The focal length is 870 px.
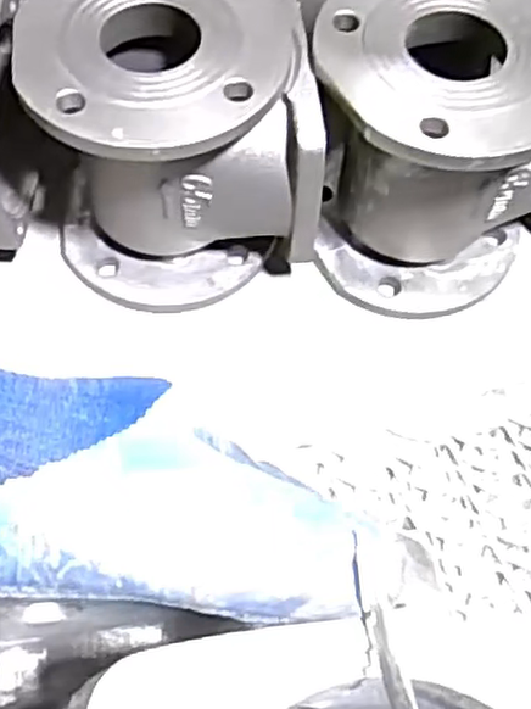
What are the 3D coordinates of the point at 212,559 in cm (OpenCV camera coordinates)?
(-1.1, 4.3, 18.8)

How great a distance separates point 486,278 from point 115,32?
0.335 m

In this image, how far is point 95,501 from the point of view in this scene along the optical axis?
7.29 inches

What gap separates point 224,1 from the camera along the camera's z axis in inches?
22.04

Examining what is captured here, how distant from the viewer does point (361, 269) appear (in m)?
0.686

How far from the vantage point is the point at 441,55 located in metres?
0.606

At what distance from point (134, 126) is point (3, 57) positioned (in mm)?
210

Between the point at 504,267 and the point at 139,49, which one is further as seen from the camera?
the point at 504,267

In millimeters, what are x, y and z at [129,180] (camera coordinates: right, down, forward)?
(-92, -118, 587)

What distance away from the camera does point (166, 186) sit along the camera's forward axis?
0.587 metres

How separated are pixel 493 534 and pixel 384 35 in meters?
0.324

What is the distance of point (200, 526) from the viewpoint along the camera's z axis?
19.0 centimetres

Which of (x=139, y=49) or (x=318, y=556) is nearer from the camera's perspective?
(x=318, y=556)

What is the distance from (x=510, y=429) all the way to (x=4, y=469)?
294 millimetres

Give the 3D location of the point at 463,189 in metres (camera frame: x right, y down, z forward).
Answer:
(0.133, -0.111, 0.582)

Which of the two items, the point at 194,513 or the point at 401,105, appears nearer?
the point at 194,513

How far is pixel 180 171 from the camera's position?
0.577 metres

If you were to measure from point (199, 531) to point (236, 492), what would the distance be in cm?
1.2

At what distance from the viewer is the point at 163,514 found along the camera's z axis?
188 mm

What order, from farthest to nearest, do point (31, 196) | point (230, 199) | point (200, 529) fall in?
point (31, 196)
point (230, 199)
point (200, 529)

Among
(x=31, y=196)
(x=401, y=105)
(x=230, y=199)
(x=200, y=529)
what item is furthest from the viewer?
(x=31, y=196)

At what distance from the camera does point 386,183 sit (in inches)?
23.53

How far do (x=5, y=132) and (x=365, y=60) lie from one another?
0.313 metres
